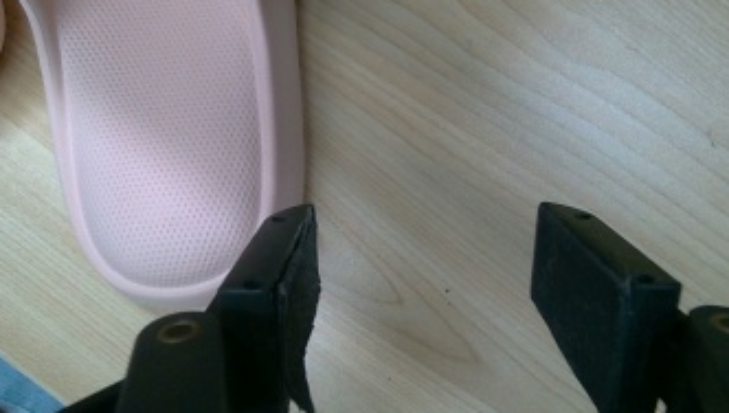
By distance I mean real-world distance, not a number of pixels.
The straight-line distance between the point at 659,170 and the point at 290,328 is 7 inches.
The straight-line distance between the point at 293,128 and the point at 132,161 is 2 inches.
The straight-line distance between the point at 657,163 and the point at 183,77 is 7 inches.
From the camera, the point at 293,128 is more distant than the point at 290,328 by 4 inches.
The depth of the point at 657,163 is 7 inches.
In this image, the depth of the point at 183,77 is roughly 7 inches.
